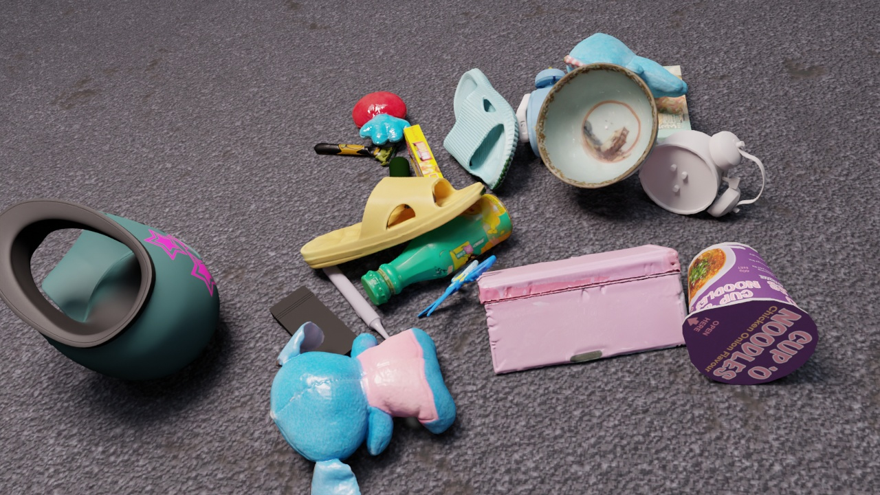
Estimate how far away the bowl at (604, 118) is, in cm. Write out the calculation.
Edges: (596, 63), (596, 188)
Real size ≈ 16.8 cm
Size in the image = 188 - 63 = 125 px
Focal length ≈ 630 px
Distance from the camera = focal length · real size / size in the image = 630 · 16.8 / 125 = 84.7 cm
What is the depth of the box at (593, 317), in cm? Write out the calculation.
Edges: (487, 325), (683, 291)
Real size ≈ 23.9 cm
Size in the image = √((683 - 487)² + (325 - 291)²) = 199 px
Distance from the camera = focal length · real size / size in the image = 630 · 23.9 / 199 = 75.7 cm
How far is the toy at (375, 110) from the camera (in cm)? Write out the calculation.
Edges: (354, 122), (409, 122)
Real size ≈ 9.2 cm
Size in the image = 409 - 354 = 55 px
Distance from the camera = focal length · real size / size in the image = 630 · 9.2 / 55 = 105.4 cm
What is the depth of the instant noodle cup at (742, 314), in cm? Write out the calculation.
Edges: (745, 244), (745, 384)
Real size ≈ 15.3 cm
Size in the image = 384 - 244 = 140 px
Distance from the camera = focal length · real size / size in the image = 630 · 15.3 / 140 = 68.8 cm
